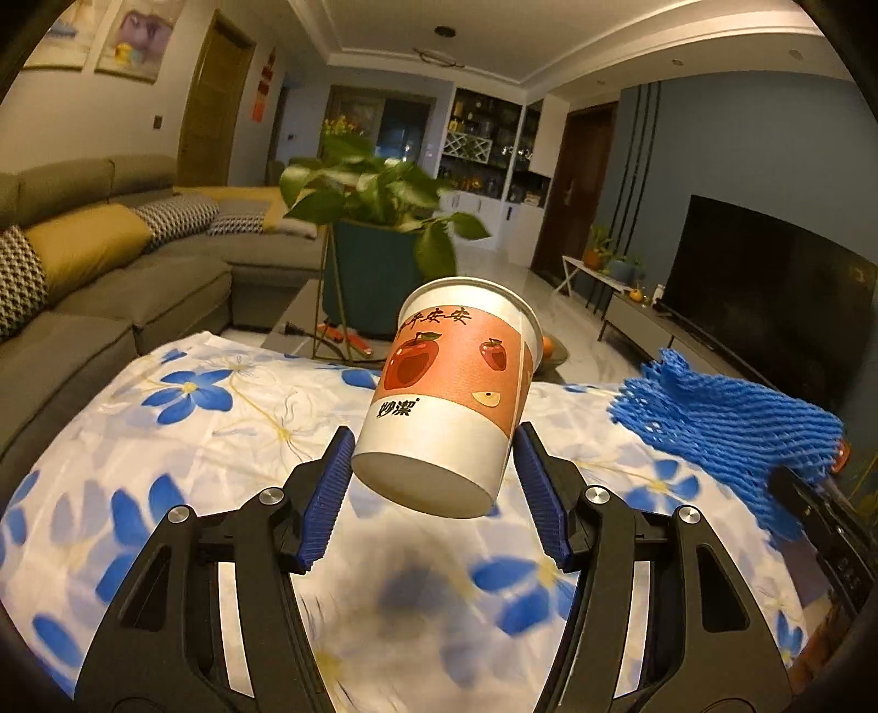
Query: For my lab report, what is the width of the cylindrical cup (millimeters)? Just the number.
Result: 52
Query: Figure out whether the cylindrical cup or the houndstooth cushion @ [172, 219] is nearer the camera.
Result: cylindrical cup
